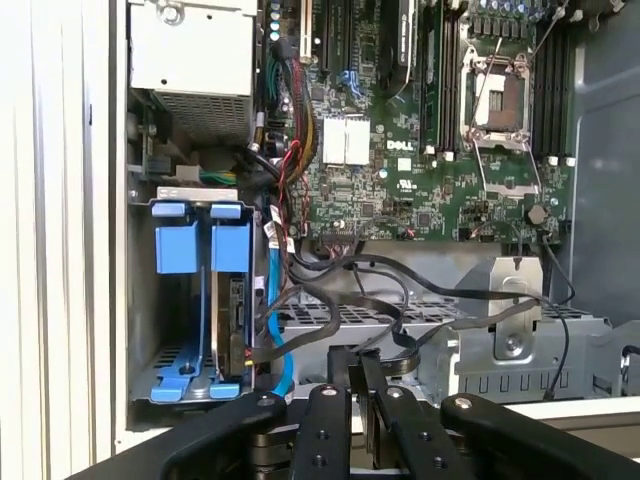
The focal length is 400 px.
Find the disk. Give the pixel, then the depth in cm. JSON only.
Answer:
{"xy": [238, 321], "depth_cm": 23.5}

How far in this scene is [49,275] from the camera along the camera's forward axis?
1.127ft

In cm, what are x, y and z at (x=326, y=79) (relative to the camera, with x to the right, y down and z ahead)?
(0.7, -15.3, 36.5)

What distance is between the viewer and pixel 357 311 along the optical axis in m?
0.339

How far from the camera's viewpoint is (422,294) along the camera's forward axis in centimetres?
39.9

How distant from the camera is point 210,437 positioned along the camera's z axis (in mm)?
89

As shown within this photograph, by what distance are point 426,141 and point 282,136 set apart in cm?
13.7

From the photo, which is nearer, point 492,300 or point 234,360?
point 234,360

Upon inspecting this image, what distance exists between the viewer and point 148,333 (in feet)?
0.875

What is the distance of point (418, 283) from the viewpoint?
392 mm

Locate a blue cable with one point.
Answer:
[273,331]

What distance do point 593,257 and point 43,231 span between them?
1.713 feet

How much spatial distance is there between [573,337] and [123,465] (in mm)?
364

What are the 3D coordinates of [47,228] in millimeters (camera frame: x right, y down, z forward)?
(-237, -15, 342)

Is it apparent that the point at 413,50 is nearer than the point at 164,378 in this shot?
No

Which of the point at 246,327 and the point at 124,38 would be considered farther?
the point at 246,327

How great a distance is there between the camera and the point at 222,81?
21.1 cm

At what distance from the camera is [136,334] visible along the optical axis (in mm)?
244

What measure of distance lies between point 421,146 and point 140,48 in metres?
0.260
